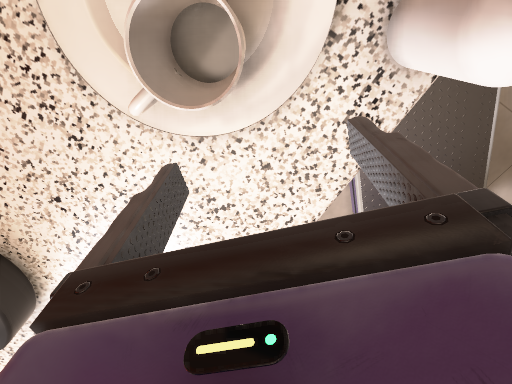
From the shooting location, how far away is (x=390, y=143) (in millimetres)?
126

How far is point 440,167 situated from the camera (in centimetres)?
10.1

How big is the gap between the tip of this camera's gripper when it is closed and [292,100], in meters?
0.143

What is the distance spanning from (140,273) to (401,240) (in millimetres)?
66

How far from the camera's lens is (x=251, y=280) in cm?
6.3

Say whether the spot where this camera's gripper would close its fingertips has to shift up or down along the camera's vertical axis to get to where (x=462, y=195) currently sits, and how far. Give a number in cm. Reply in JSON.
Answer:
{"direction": "down", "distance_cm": 2.3}

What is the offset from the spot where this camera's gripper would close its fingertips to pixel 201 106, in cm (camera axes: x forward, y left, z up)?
(2.1, 4.4, 4.0)

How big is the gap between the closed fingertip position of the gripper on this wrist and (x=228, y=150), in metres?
0.152

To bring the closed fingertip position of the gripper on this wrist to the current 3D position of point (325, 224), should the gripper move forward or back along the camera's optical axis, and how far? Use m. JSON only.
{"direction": "back", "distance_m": 0.111}

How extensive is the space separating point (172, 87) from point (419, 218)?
8.50 inches

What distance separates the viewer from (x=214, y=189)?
1.165 feet

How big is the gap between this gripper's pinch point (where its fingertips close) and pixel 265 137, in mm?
143

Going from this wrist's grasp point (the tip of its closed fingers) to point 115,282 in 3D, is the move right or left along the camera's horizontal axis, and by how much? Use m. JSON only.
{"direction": "left", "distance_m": 0.042}

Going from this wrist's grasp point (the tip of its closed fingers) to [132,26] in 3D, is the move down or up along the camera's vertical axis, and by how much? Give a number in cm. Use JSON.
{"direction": "up", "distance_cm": 8.7}

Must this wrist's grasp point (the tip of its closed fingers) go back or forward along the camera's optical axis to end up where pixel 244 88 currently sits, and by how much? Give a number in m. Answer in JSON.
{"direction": "forward", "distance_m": 0.096}

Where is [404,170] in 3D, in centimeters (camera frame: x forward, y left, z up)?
(10.6, -5.6, 0.8)

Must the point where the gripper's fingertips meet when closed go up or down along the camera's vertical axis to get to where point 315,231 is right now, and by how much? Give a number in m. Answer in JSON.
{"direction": "down", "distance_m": 0.032}

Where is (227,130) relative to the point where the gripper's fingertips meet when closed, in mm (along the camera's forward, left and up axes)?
(115, 35, 43)

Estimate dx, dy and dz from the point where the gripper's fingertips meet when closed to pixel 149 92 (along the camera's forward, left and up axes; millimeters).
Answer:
(17, 80, 49)

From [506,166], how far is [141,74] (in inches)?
65.64
